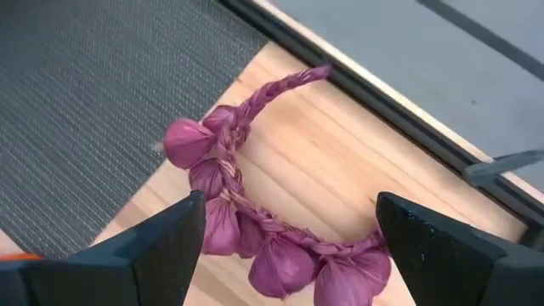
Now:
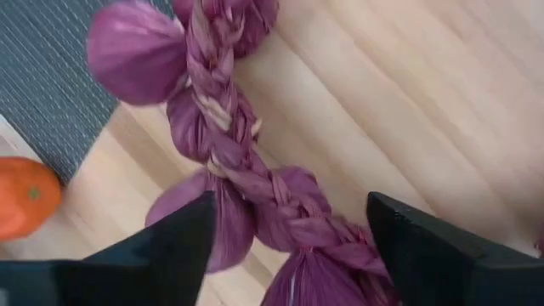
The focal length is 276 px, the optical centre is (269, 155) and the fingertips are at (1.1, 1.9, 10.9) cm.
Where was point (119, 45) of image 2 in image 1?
[185, 135]
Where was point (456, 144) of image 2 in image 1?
[333, 193]
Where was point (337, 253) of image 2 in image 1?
[288, 235]
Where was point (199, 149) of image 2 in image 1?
[211, 192]
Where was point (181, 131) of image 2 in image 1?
[202, 180]
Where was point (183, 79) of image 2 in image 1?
[205, 156]
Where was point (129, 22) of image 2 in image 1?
[190, 126]
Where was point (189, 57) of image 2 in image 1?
[218, 143]
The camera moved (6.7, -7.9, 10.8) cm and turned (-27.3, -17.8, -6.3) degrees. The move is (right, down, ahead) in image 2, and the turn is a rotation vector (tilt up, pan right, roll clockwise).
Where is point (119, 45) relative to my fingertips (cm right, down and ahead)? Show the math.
Match in image 1: (185, 135)
Lens distortion: small
With the camera's turn undone = (185, 135) rotated by (27.3, 17.8, 6.3) degrees = (279, -16)
Disparity in x = 279 - 119 = 160 px
Pixels from centre = 279 - 269 = 10 px
Depth = (focal length * move right - pixels from centre * move ahead) / disparity = (276 * 6.7 - 10 * 10.8) / 160 = (1849.2 - 108) / 160 = 1741.2 / 160 = 10.9 cm
Right of the camera = (x - centre x) * depth / focal length = (119 - 269) * 10.9 / 276 = -5.9 cm
Down from the camera = (y - centre y) * depth / focal length = (45 - 155) * 10.9 / 276 = -4.3 cm
Offset = (right, down, depth) - fingertips = (-5.9, -4.3, 10.9) - (1.1, 1.9, 10.9) = (-7.0, -6.2, 0.0) cm
If I closed now, would that point be between the fingertips? no
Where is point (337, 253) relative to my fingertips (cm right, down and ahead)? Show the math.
Match in image 1: (288, 235)
Lens distortion: small
With the camera's turn undone = (288, 235) rotated by (27.3, 17.8, 6.3) degrees = (377, 107)
Disparity in y = 107 - 253 = -146 px
Pixels from centre = 107 - 155 = -48 px
Depth = (focal length * move down - pixels from centre * move ahead) / disparity = (276 * (-7.9) - (-48) * 10.8) / (-146) = (-2180.4 - (-518.4)) / (-146) = -1662 / (-146) = 11.4 cm
Right of the camera = (x - centre x) * depth / focal length = (337 - 269) * 11.4 / 276 = 2.8 cm
Down from the camera = (y - centre y) * depth / focal length = (253 - 155) * 11.4 / 276 = 4.0 cm
Offset = (right, down, depth) - fingertips = (2.8, 4.0, 11.4) - (1.1, 1.9, 10.9) = (1.7, 2.1, 0.5) cm
If I closed now, would that point be between the fingertips? no
